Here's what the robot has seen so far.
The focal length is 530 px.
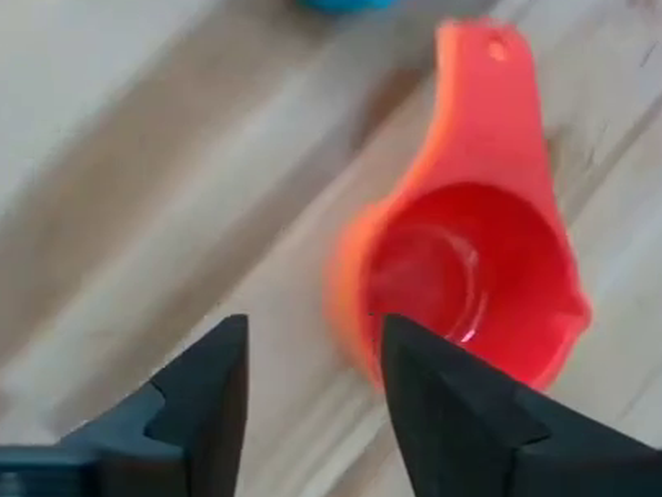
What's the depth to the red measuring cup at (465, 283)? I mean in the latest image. 0.224 m, roughly.
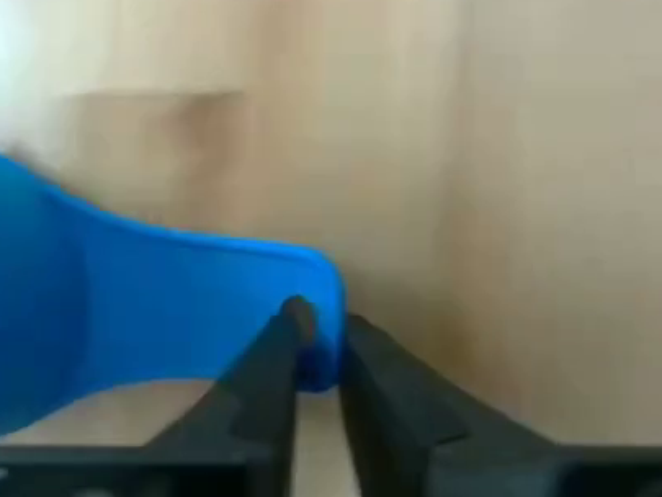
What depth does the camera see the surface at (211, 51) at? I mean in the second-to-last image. Close to 0.214 m.
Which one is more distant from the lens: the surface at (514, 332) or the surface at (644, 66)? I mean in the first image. The surface at (644, 66) is further.
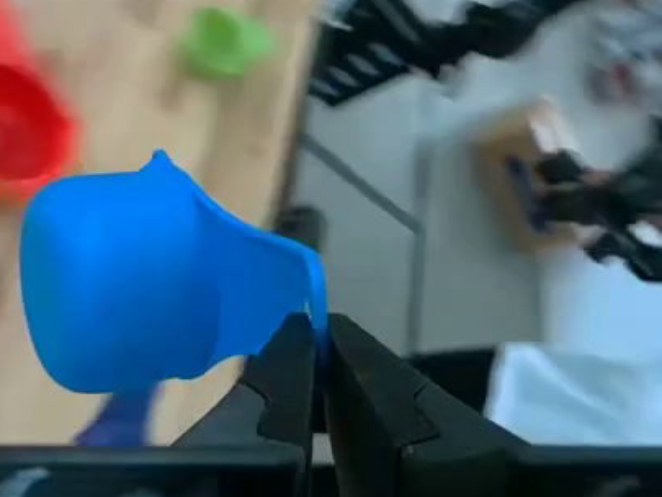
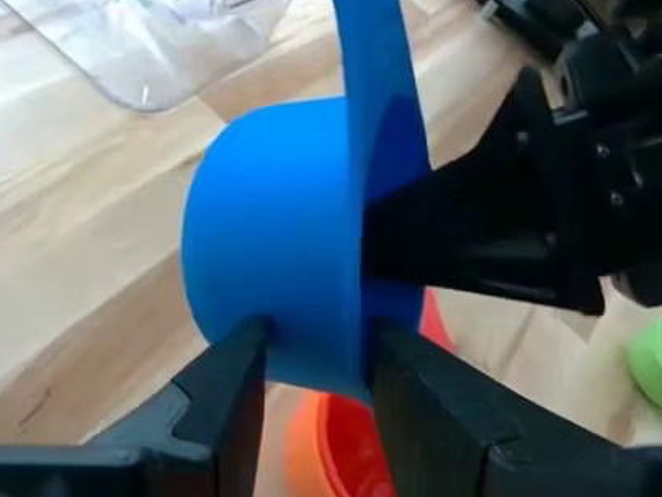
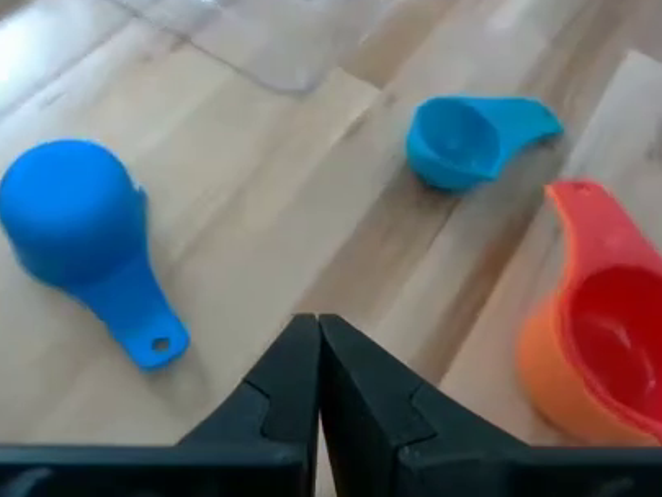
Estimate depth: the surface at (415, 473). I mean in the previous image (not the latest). 0.082 m or so.
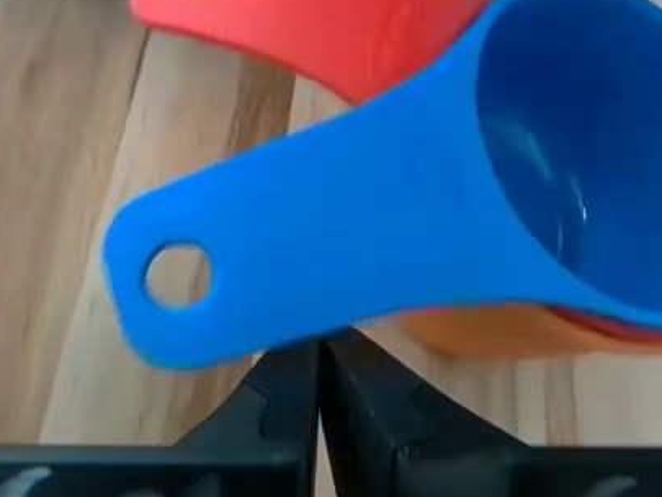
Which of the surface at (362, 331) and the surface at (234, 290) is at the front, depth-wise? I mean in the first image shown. The surface at (362, 331), by the look of it.
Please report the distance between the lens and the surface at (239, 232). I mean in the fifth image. The surface at (239, 232) sits about 0.311 m away.
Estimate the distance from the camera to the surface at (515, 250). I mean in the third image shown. The depth is 3.256 m.
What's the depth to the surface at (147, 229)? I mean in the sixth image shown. About 0.082 m from the camera.
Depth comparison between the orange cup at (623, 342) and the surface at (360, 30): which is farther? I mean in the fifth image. I think the surface at (360, 30).
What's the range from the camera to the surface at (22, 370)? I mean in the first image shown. I'd estimate 0.192 m.
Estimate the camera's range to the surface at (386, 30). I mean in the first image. Close to 0.236 m.
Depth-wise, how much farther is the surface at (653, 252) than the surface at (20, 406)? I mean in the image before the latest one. 0.040 m, approximately.
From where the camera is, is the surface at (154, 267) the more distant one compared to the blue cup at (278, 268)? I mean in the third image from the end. Yes.
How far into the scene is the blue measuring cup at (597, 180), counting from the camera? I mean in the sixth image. Its depth is about 0.142 m.
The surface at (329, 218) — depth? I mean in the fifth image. That's 0.327 m.
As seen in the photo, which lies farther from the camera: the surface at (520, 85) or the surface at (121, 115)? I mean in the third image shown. The surface at (520, 85) is further away.
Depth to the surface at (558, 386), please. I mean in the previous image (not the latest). I'd say 0.253 m.
